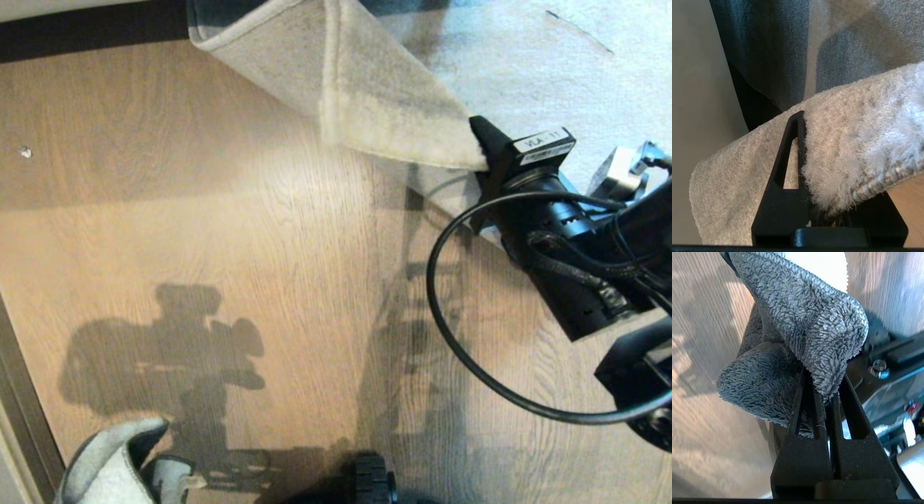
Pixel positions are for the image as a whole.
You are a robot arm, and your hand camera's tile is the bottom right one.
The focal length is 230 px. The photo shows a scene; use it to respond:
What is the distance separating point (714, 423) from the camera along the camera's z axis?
1.903 ft

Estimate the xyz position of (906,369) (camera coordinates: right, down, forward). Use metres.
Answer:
(0.185, -0.014, 0.385)

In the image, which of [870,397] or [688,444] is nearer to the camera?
[870,397]

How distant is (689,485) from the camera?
2.236ft

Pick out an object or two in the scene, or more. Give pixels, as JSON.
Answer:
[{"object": "cloth", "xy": [803, 332]}]

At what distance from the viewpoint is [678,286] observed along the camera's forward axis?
36.6cm

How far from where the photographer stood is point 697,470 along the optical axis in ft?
2.167

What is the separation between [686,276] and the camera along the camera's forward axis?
14.24 inches

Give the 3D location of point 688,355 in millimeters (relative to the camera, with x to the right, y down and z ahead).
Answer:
(-211, -44, 442)

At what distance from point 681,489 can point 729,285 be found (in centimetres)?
59.4

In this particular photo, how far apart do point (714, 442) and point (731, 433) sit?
0.050 metres

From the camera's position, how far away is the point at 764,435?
0.704 m

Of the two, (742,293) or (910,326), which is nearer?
(742,293)

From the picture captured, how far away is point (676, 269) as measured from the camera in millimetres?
351

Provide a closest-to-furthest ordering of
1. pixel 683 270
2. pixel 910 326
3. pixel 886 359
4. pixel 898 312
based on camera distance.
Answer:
pixel 683 270
pixel 886 359
pixel 898 312
pixel 910 326

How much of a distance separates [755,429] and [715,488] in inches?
10.93

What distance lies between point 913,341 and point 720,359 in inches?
14.99

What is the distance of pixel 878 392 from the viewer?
14.15 inches
